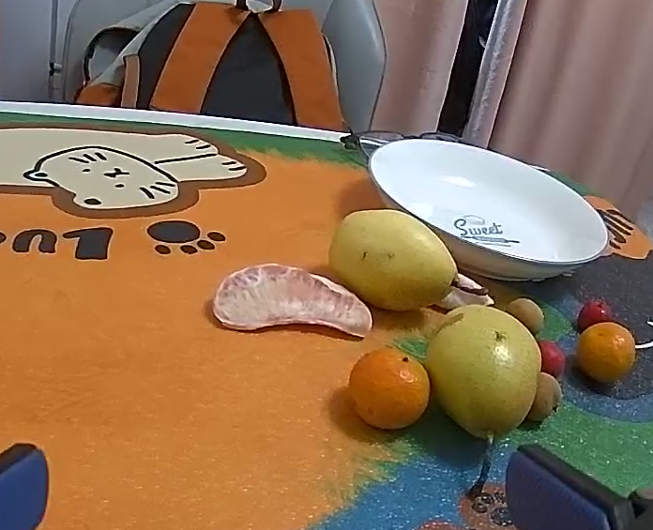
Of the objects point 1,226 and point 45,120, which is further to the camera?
point 45,120

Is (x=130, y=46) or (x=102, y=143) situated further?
(x=130, y=46)

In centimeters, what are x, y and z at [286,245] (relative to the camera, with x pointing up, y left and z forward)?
(1.4, 2.8, 49.8)

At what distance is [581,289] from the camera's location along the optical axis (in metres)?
0.54

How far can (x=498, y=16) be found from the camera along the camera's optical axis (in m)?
1.79

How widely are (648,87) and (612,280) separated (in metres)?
1.68

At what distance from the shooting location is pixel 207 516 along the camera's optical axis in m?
0.29

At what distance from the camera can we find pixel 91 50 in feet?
3.00

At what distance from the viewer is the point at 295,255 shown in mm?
490

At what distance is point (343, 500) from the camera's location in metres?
0.31

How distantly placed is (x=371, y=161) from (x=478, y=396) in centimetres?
26.6

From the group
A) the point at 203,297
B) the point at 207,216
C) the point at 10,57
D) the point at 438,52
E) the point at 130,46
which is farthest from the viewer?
the point at 438,52

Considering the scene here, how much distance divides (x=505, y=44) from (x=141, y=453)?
1.73 metres

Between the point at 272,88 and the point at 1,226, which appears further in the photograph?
the point at 272,88

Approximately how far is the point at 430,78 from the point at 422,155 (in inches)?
50.90

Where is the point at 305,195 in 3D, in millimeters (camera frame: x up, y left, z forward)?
(57, 17, 573)

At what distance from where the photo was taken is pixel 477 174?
2.053ft

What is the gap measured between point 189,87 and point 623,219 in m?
0.56

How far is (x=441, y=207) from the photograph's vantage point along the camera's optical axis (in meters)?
0.59

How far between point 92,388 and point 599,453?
283 mm

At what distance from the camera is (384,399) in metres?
0.34

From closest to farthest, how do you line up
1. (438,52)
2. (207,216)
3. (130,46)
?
(207,216)
(130,46)
(438,52)

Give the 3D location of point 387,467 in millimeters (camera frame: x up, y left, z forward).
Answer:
(-100, -31, 336)
